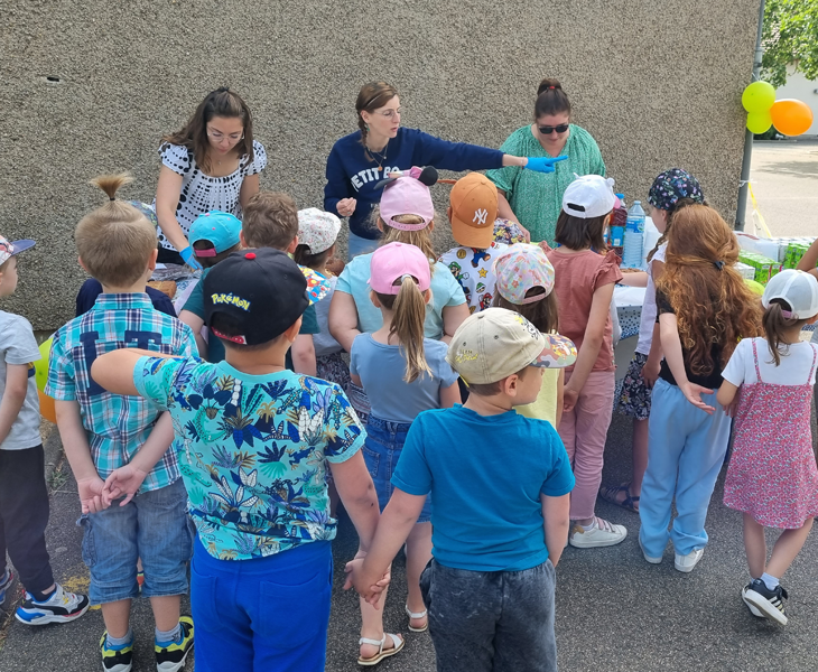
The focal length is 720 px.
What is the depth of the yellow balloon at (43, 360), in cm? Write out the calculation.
Endpoints: (50, 336), (42, 391)
Physical size ≈ 22.1 cm
Size in pixels = √((50 - 42)² + (391 - 336)²) = 56 px
Depth = focal length · physical size / size in pixels = 720 · 22.1 / 56 = 284.1 cm
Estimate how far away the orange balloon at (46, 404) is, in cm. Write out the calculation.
Endpoints: (38, 390), (55, 424)
Physical size ≈ 15.4 cm
Size in pixels = √((55 - 38)² + (424 - 390)²) = 38 px
Depth = focal length · physical size / size in pixels = 720 · 15.4 / 38 = 291.8 cm
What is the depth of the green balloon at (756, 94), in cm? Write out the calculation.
Endpoints: (741, 96), (775, 96)
Physical size ≈ 30.4 cm
Size in pixels = 775 - 741 = 34 px
Depth = focal length · physical size / size in pixels = 720 · 30.4 / 34 = 643.8 cm
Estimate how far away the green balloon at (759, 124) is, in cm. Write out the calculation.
Endpoints: (746, 123), (771, 123)
Physical size ≈ 23.0 cm
Size in pixels = 771 - 746 = 25 px
Depth = focal length · physical size / size in pixels = 720 · 23.0 / 25 = 662.4 cm
